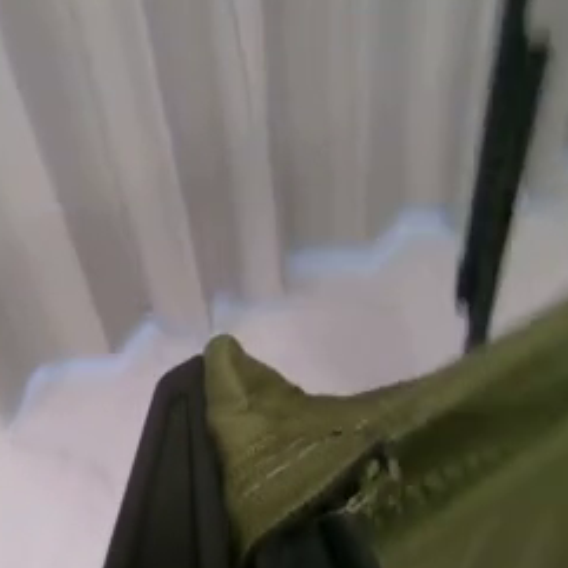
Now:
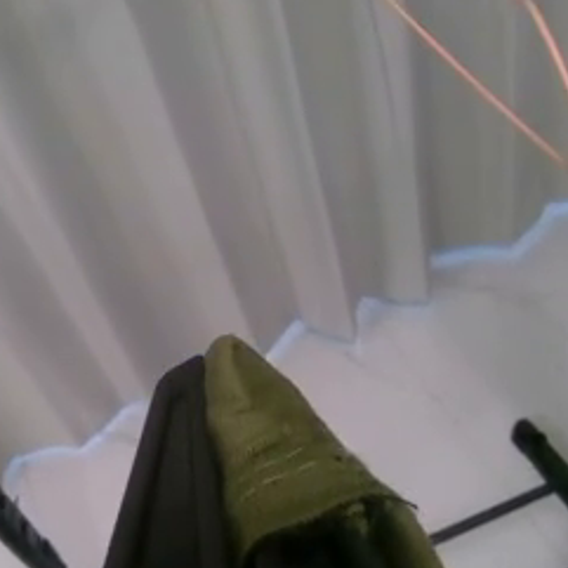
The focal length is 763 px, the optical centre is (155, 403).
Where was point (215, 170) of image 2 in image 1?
[65, 142]
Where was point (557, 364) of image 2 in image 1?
[405, 365]
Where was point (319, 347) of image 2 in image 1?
[174, 345]
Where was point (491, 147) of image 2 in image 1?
[345, 147]
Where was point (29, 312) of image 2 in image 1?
out of view
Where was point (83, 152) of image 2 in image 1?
out of view
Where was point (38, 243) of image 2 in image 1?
out of view
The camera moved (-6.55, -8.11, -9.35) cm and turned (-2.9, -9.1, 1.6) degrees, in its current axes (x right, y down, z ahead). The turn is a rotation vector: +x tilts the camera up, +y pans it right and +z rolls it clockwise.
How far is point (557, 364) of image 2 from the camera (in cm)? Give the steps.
In image 1: (405, 365)
Lens distortion: small
With the camera's turn undone = (405, 365) rotated by (2.9, 9.1, -1.6) degrees = (547, 313)
Parallax in y = 313 − 364 = -51 px
Pixels from centre = 313 − 403 = -90 px
Depth = (focal length × move down − pixels from centre × move ahead) / parallax = (763 × (-8.11) − (-90) × (-9.35)) / (-51) = (-6187.93 − 841.5) / (-51) = -7029.43 / (-51) = 137.8 cm
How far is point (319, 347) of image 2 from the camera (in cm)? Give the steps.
In image 1: (174, 345)
Lens distortion: small
With the camera's turn undone = (174, 345) rotated by (2.9, 9.1, -1.6) degrees = (295, 302)
Parallax in y = 302 − 347 = -45 px
Pixels from centre = 302 − 403 = -101 px
Depth = (focal length × move down − pixels from centre × move ahead) / parallax = (763 × (-8.11) − (-101) × (-9.35)) / (-45) = (-6187.93 − 944.35) / (-45) = -7132.28 / (-45) = 158.5 cm
